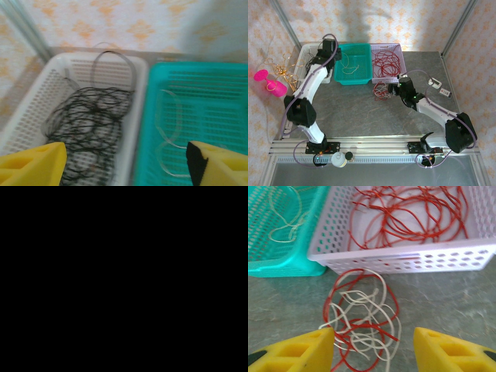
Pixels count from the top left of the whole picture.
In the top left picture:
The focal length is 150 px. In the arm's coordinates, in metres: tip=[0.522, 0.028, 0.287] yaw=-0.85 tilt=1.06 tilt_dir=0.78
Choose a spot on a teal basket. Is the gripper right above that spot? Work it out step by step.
Teal basket: at (149, 116)
Going straight down, the gripper lands at: (137, 178)
Error right in the picture ~ 0.027 m
Error up in the picture ~ 0.102 m
Picture right, in the arm's axes = (cos(yaw), sin(yaw)) = (cos(-0.85), sin(-0.85)) = (0.660, -0.751)
Picture up, in the arm's axes = (-sin(yaw), cos(yaw)) = (0.751, 0.660)
Move = error right * picture right + error up * picture up = 0.027 * (0.660, -0.751) + 0.102 * (0.751, 0.660) = (0.094, 0.047) m
New position = tip + move = (0.522, 0.028) + (0.094, 0.047) = (0.616, 0.075) m
Length of the move = sqrt(0.094**2 + 0.047**2) = 0.105 m
Lined up (within 0.02 m)? 0.105 >= 0.02, so no
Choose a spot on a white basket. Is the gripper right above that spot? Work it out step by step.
White basket: at (23, 116)
Going straight down, the gripper lands at: (137, 178)
Error right in the picture ~ -0.248 m
Error up in the picture ~ 0.124 m
Picture right, in the arm's axes = (cos(yaw), sin(yaw)) = (cos(-0.85), sin(-0.85)) = (0.660, -0.751)
Picture up, in the arm's axes = (-sin(yaw), cos(yaw)) = (0.751, 0.660)
Move = error right * picture right + error up * picture up = -0.248 * (0.660, -0.751) + 0.124 * (0.751, 0.660) = (-0.071, 0.268) m
New position = tip + move = (0.522, 0.028) + (-0.071, 0.268) = (0.451, 0.296) m
Length of the move = sqrt((-0.071)**2 + 0.268**2) = 0.277 m
Lined up (within 0.02 m)? 0.277 >= 0.02, so no
